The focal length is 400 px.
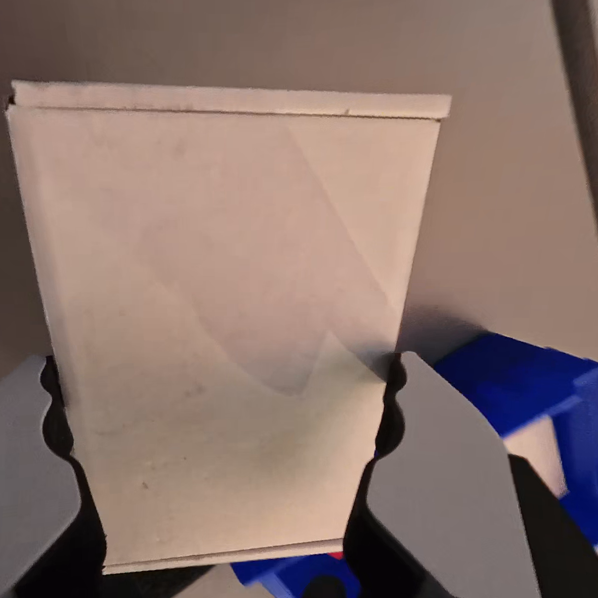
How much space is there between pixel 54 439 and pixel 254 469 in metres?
0.069

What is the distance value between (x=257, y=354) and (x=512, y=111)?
11.05 inches

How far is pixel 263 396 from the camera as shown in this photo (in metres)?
0.123

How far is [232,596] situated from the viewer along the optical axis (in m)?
0.371

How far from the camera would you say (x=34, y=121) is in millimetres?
88

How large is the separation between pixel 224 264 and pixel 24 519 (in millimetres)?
75

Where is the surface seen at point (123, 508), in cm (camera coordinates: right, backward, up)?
(-6.0, -11.8, -7.2)

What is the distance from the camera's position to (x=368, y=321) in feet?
0.419

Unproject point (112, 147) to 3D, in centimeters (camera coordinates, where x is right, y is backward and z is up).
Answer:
(-4.5, -9.5, 3.5)

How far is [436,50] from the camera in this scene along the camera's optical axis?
28.5 centimetres

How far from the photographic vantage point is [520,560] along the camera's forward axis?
0.212 feet

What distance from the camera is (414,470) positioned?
80mm

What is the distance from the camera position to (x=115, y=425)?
0.363 ft

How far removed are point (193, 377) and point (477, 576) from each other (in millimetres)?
82

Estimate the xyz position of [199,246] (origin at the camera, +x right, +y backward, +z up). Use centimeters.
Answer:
(-2.7, -10.7, 1.3)

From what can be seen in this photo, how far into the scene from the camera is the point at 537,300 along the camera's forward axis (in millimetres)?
383
